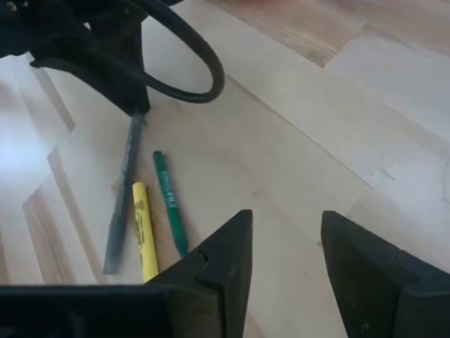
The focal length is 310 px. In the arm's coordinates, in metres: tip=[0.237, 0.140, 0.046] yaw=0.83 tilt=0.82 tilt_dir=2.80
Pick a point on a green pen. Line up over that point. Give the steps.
Green pen: pixel (169, 214)
Spot straight below the gripper: (327, 247)
Error right in the image: about -0.106 m
Error up in the image: about 0.027 m
Image right, in the arm's axes = (cos(yaw), sin(yaw)) = (cos(0.83), sin(0.83)) = (0.675, 0.738)
Image up, in the arm's axes = (-sin(yaw), cos(yaw)) = (-0.738, 0.675)
Move = error right * image right + error up * image up = -0.106 * (0.675, 0.738) + 0.027 * (-0.738, 0.675) = (-0.091, -0.060) m
New position = tip + move = (0.237, 0.140) + (-0.091, -0.060) = (0.146, 0.080) m
Length of the move = sqrt((-0.091)^2 + (-0.060)^2) = 0.109 m
Already lined up (within 0.02 m)? 0.109 >= 0.02, so no
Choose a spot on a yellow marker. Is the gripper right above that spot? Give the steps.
Yellow marker: pixel (142, 232)
Spot straight below the gripper: (327, 247)
Error right in the image: about -0.125 m
Error up in the image: about 0.015 m
Image right, in the arm's axes = (cos(yaw), sin(yaw)) = (cos(0.83), sin(0.83)) = (0.675, 0.738)
Image up, in the arm's axes = (-sin(yaw), cos(yaw)) = (-0.738, 0.675)
Move = error right * image right + error up * image up = -0.125 * (0.675, 0.738) + 0.015 * (-0.738, 0.675) = (-0.095, -0.082) m
New position = tip + move = (0.237, 0.140) + (-0.095, -0.082) = (0.142, 0.058) m
Length of the move = sqrt((-0.095)^2 + (-0.082)^2) = 0.125 m
Lined up (within 0.02 m)? 0.125 >= 0.02, so no
